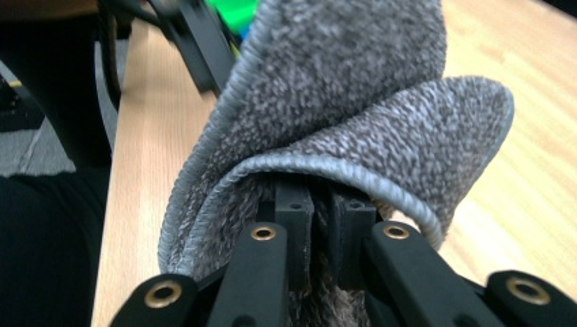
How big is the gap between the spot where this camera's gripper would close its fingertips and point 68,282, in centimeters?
18.7

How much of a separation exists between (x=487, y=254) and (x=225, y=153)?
7.62 inches

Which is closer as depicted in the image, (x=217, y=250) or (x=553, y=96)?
(x=217, y=250)

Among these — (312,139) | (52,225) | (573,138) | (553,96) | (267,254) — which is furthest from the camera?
(553,96)

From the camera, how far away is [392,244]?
0.064 m

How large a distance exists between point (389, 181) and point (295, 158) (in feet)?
0.082

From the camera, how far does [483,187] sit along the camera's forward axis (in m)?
0.225

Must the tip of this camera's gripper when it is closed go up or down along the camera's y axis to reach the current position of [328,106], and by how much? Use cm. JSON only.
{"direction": "up", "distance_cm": 2.2}

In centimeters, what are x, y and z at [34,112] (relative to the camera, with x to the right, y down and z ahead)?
(-95.6, -19.2, 110.8)

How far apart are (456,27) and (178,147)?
389 mm

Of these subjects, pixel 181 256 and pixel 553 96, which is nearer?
pixel 181 256

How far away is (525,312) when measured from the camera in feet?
0.157

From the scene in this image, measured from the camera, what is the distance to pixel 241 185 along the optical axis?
86 millimetres

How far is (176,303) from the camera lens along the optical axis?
0.176 feet

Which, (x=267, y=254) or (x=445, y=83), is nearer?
(x=267, y=254)

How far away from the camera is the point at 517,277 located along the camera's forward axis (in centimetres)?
5.6

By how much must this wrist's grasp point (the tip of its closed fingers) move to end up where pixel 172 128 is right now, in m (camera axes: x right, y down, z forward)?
(-0.107, -0.036, 0.139)

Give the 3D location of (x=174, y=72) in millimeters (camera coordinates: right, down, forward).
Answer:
(-116, -92, 302)

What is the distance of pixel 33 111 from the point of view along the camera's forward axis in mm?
1111

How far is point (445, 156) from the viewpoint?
0.084 m

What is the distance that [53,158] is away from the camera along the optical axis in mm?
1004

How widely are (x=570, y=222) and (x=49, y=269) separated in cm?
35.6

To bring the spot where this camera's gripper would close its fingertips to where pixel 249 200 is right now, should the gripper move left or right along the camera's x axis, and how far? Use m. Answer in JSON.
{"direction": "left", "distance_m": 0.021}

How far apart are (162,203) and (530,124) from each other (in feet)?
1.069

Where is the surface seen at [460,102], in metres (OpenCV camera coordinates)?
(0.051, -0.018, 0.088)

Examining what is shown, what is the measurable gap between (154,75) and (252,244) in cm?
28.6

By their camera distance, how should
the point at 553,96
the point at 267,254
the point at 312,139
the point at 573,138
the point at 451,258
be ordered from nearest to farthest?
the point at 267,254
the point at 312,139
the point at 451,258
the point at 573,138
the point at 553,96
